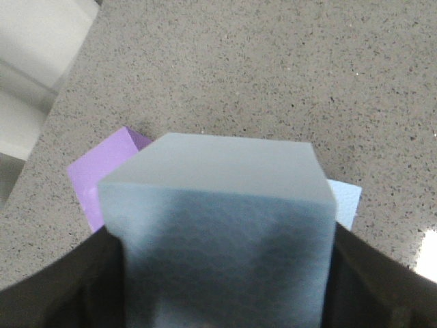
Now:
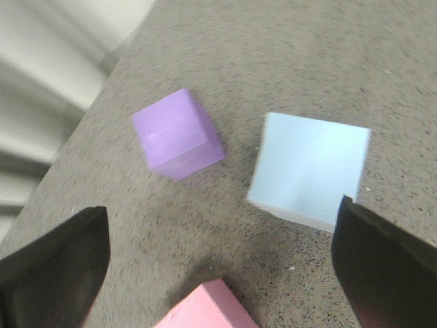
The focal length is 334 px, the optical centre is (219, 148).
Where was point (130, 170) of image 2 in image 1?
[81, 227]
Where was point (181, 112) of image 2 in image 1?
[124, 156]
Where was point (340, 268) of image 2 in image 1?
on the gripper
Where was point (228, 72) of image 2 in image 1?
[181, 97]
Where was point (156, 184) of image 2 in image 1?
hidden
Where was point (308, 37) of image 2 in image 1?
[265, 45]
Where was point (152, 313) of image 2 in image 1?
out of view
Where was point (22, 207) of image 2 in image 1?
out of view
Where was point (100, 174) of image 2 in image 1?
[47, 236]
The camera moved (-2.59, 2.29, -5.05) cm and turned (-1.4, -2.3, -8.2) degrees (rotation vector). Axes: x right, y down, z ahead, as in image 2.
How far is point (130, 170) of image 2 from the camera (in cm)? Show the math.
Same point in image 1: (81, 227)
Lens distortion: small
With the camera's turn undone = (81, 227) rotated by (1.4, 2.3, 8.2) degrees = (88, 198)
Parallax in x = 88 - 130 = -42 px
Pixels from centre = 88 - 219 = -131 px
Depth = (focal length * move right - pixels from centre * move ahead) / parallax = (334 * (-2.59) - (-131) * (-5.05)) / (-42) = (-865.06 - 661.55) / (-42) = -1526.61 / (-42) = 36.3 cm
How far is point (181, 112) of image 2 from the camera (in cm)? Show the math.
Same point in image 1: (124, 156)
Lens distortion: small
With the camera's turn undone = (124, 156) rotated by (1.4, 2.3, 8.2) degrees = (139, 135)
Parallax in x = 139 - 181 = -42 px
Pixels from centre = 139 - 219 = -80 px
Depth = (focal length * move right - pixels from centre * move ahead) / parallax = (334 * (-2.59) - (-80) * (-5.05)) / (-42) = (-865.06 - 404) / (-42) = -1269.06 / (-42) = 30.2 cm
